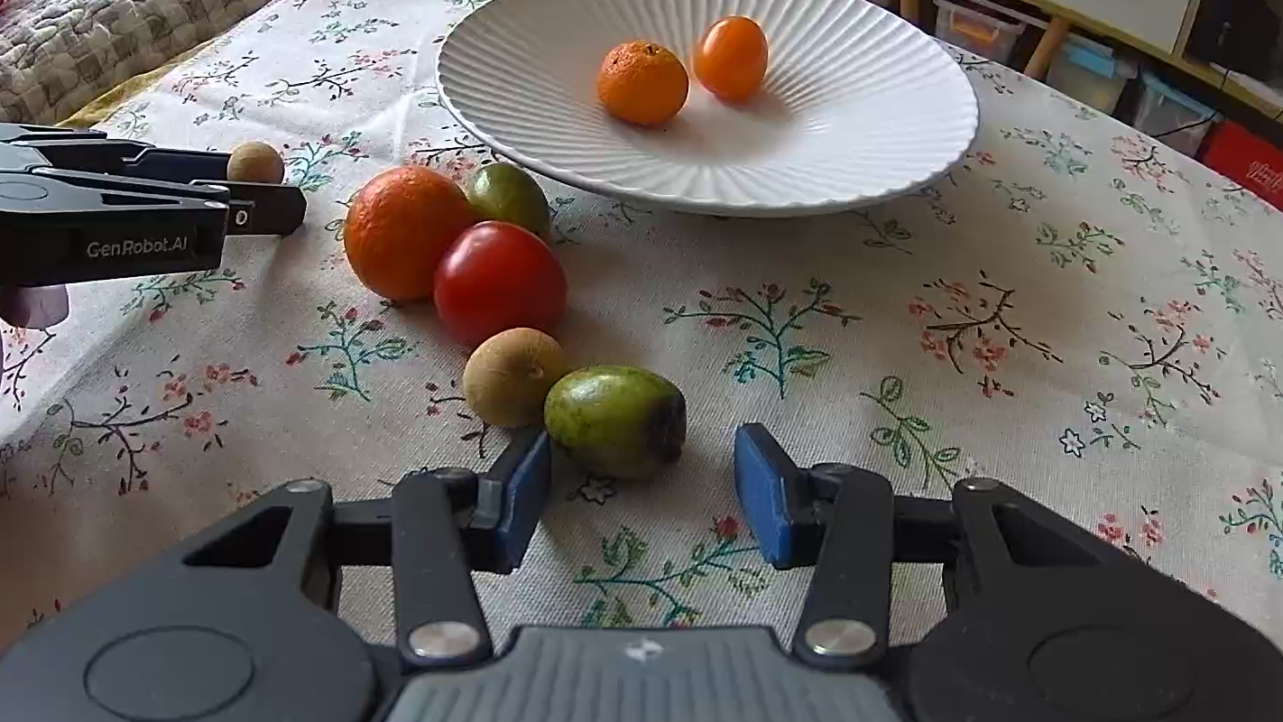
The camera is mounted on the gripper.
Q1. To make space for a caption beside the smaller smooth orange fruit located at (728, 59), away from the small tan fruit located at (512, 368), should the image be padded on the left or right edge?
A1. Right.

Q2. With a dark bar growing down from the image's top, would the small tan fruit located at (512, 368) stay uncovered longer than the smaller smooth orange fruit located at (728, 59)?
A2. Yes.

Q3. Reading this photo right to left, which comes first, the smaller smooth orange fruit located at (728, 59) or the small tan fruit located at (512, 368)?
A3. The smaller smooth orange fruit.

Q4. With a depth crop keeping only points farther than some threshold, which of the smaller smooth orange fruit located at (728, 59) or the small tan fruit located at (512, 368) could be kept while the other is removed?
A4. The smaller smooth orange fruit.

